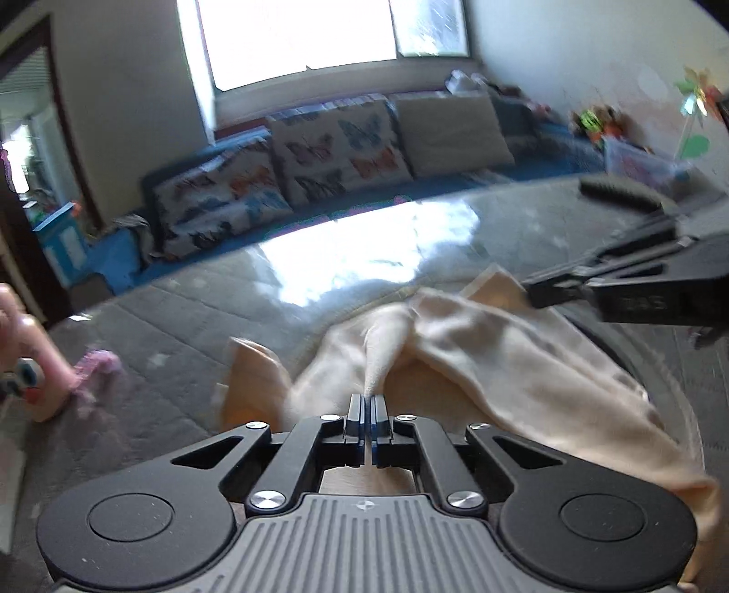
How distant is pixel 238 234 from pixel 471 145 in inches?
49.23

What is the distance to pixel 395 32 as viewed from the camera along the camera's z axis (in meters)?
1.894

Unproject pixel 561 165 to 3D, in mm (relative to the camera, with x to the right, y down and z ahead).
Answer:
(1076, -858, 1516)

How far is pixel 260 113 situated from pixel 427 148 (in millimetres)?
1063

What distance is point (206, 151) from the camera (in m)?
1.410

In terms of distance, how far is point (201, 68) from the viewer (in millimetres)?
1453

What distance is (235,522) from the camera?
5.3cm

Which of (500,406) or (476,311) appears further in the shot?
(476,311)

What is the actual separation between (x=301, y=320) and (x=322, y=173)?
1376 mm

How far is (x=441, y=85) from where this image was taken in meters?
2.050

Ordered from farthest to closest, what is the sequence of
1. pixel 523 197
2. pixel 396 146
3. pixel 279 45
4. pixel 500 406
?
pixel 279 45, pixel 396 146, pixel 523 197, pixel 500 406

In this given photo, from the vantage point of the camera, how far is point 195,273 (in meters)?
0.409

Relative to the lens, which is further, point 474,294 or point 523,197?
point 523,197

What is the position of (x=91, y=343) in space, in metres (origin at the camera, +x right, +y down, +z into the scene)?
(-0.351, 0.029, 0.324)

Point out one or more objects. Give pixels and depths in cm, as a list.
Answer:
- cream-coloured soft cotton garment (501, 347): 22.9 cm

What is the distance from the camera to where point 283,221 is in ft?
4.490

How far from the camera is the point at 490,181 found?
4.774ft

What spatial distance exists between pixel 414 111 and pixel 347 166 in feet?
1.572
